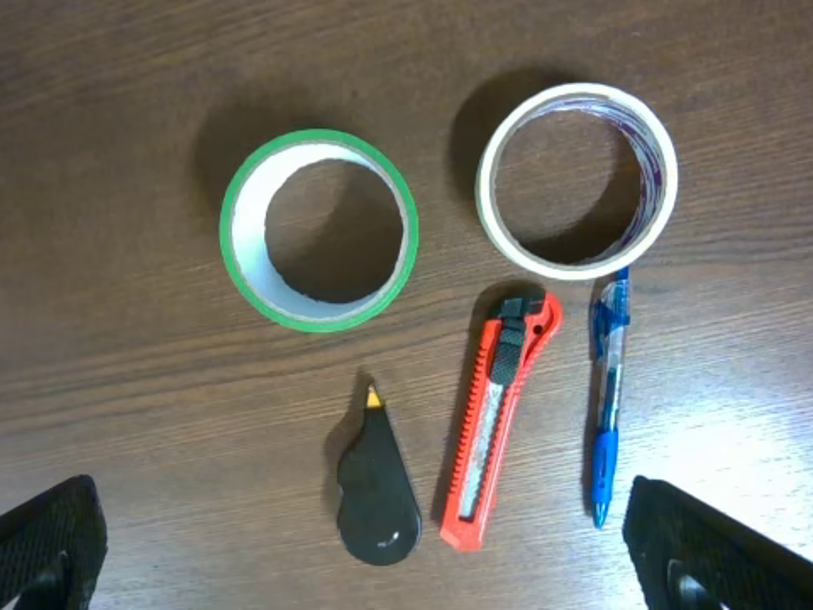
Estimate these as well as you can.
**Question:** Compared with the pen at column 613, row 305, does the green tape roll at column 304, row 146 have more room between it and the photo's bottom edge?
**Answer:** yes

**Question:** Suppose the left side of the image were blacked out. Would the pen at column 613, row 305 be hidden?
**Answer:** no

**Question:** To tap the pen at column 613, row 305 on the edge nearest to the gripper, which edge should the gripper aim for, left or right as seen by the camera?
**Answer:** left

